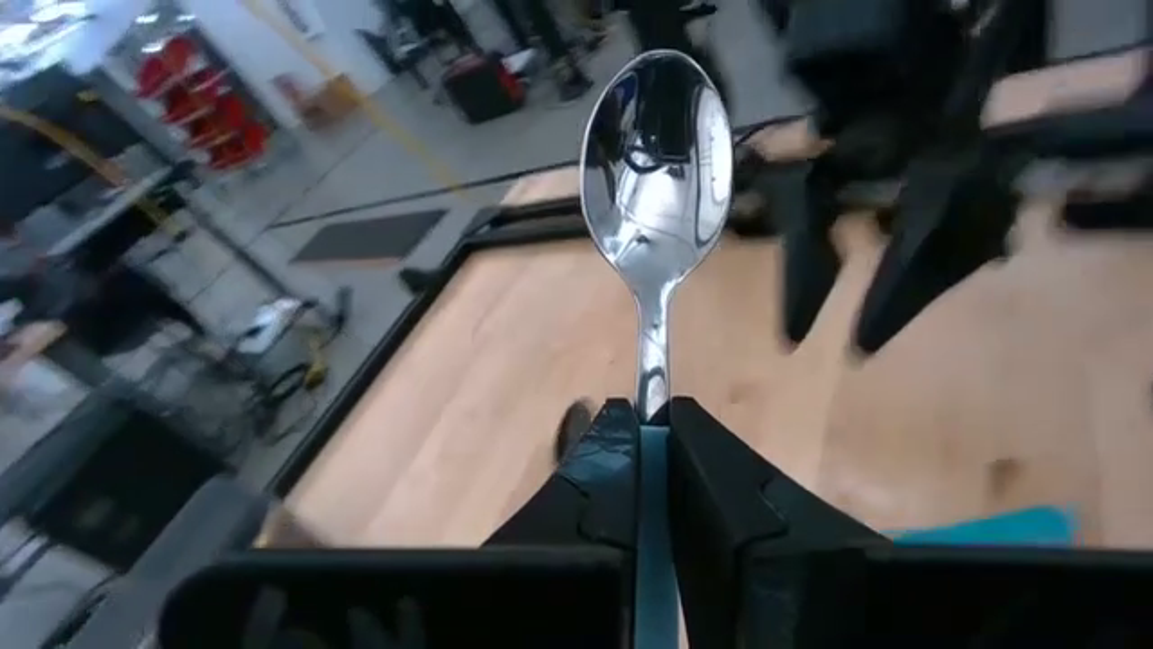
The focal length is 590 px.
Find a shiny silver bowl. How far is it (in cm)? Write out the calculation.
Location: (658, 134)
Edge pixels: (590, 233), (719, 233)
Apparent span = 719 - 590 = 129 px
Actual span ≈ 2.5 cm
Depth = focal length * actual span / apparent span = 590 * 2.5 / 129 = 11.4 cm
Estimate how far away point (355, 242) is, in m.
3.731
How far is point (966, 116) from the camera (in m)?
0.245
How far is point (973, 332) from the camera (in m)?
0.401
